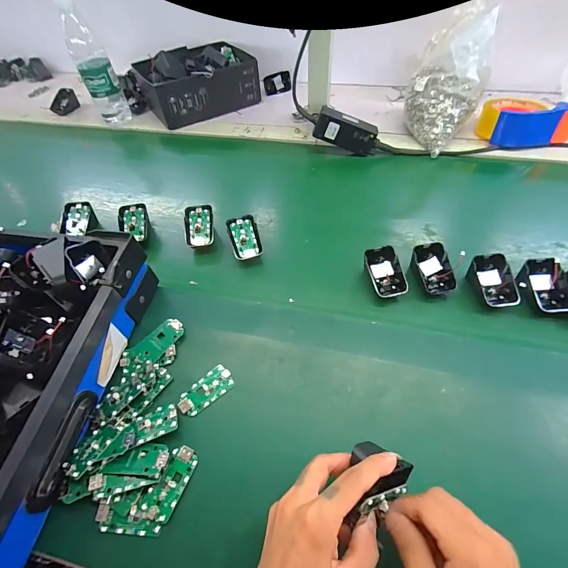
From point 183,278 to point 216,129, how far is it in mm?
421

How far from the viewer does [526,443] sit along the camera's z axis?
319 mm

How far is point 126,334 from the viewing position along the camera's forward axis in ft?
1.287

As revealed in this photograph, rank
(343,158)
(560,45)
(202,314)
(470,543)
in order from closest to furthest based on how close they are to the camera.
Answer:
1. (470,543)
2. (202,314)
3. (343,158)
4. (560,45)

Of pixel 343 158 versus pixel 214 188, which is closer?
pixel 343 158

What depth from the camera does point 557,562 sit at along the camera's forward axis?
0.888 ft

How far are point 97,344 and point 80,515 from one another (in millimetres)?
160

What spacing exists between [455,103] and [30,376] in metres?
0.761

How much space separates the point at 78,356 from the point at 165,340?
0.312 ft

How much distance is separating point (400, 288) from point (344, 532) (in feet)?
0.919

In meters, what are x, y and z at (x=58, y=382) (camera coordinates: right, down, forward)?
(-0.210, 0.092, 0.298)

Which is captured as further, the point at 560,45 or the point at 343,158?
the point at 560,45

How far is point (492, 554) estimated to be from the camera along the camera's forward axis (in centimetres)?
20.5

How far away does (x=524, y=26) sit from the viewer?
121.8 centimetres

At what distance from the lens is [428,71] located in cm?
63.0

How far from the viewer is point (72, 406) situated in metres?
0.316

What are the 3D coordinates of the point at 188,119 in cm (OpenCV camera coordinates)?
(-21.2, -36.7, 71.4)

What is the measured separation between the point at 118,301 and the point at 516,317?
49.4 centimetres

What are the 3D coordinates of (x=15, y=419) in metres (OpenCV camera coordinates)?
(-0.241, 0.122, 0.287)

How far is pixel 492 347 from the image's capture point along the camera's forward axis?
387 millimetres

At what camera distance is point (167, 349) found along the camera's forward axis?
38.8 centimetres

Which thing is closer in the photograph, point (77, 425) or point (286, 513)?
point (286, 513)

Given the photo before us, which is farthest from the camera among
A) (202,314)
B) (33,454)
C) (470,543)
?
(202,314)
